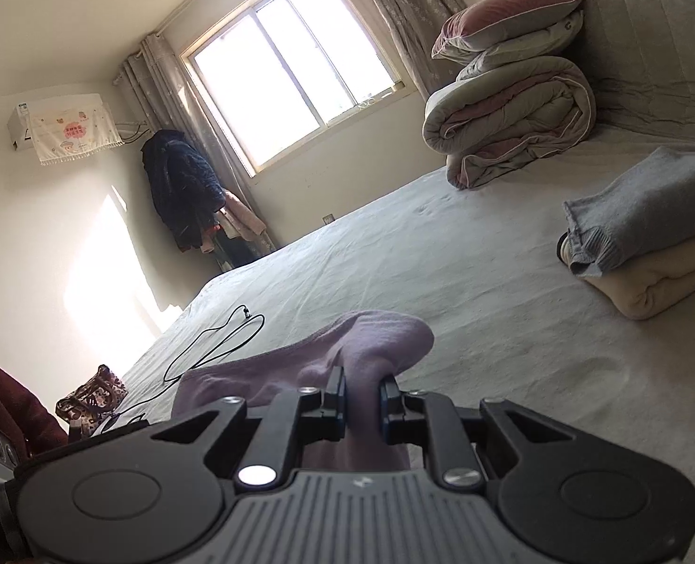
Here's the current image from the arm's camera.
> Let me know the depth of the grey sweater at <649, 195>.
The estimated depth of the grey sweater at <649, 195> from the camera is 20cm.
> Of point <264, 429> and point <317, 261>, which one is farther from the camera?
Depth comparison of point <317, 261> and point <264, 429>: the farther is point <317, 261>.
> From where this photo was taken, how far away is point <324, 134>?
The distance from the camera to point <324, 134> is 240cm.
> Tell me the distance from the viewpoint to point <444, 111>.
In camera coordinates, point <444, 111> has a depth of 83cm.
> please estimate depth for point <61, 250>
Point <61, 250> appears at a camera distance of 161cm.
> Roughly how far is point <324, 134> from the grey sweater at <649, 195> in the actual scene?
Measured in 3D, the distance from point <324, 134> to the grey sweater at <649, 195> is 245cm.
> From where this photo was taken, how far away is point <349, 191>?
Point <349, 191> has a depth from the camera of 255cm.
